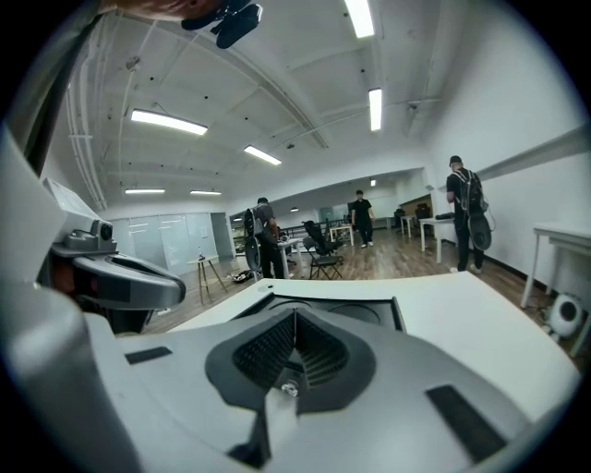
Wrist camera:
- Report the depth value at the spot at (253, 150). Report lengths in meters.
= 2.67
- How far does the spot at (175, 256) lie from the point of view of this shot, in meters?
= 4.21
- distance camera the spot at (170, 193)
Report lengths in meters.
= 4.12
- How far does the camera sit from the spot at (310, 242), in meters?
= 2.17
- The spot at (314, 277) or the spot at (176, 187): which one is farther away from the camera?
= spot at (176, 187)
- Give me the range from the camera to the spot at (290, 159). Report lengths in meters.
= 4.44
